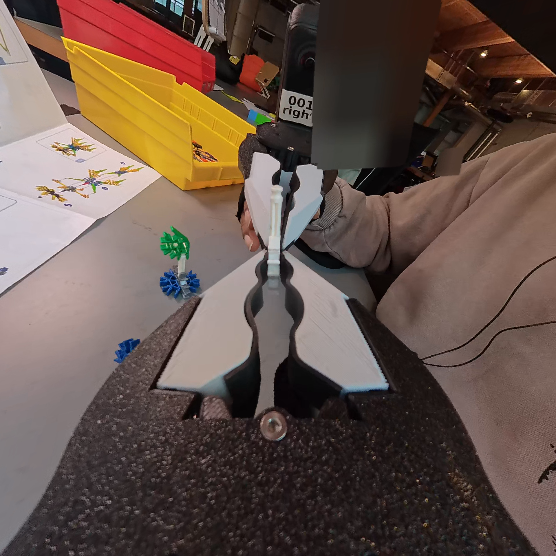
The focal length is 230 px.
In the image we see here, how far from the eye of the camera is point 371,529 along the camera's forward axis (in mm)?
39

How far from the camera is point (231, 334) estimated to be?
79mm

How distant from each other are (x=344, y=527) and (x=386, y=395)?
0.103 feet

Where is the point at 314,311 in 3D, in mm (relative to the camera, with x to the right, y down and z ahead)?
(14, 13, 90)

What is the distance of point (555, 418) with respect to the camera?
17.6 centimetres

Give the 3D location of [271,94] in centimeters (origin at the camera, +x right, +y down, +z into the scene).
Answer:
(-8.4, -226.9, 288.5)

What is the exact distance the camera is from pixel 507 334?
21.7cm

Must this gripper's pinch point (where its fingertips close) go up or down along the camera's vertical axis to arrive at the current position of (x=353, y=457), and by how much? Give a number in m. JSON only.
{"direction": "down", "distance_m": 0.051}

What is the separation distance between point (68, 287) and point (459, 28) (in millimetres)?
7192

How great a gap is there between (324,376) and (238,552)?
39mm

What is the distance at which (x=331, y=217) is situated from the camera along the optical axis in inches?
13.43

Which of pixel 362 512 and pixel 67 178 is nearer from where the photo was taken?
pixel 362 512

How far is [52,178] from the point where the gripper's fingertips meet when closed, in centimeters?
31.8

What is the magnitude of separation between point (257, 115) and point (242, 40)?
5.838 meters

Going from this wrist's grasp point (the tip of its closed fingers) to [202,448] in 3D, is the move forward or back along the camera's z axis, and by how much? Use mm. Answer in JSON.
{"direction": "back", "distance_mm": 104}

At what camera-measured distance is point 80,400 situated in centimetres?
14.7

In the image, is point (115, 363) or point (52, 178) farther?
point (52, 178)

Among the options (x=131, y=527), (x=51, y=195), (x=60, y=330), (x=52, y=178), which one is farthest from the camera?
(x=52, y=178)

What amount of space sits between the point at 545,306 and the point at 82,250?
0.426 meters

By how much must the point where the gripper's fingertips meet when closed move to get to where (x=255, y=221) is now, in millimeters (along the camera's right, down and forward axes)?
(-16, -26, 17)

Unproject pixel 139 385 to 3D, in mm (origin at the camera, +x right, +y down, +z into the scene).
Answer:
(-38, 29, 64)

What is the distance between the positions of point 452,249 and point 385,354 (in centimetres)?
29.2

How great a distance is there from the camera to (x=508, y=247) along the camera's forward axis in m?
0.247

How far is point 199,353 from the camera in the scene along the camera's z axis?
73 mm

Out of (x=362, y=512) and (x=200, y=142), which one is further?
(x=200, y=142)

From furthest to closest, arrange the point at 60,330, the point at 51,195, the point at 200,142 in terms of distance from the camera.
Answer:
the point at 200,142 → the point at 51,195 → the point at 60,330

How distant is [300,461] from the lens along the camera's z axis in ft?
0.153
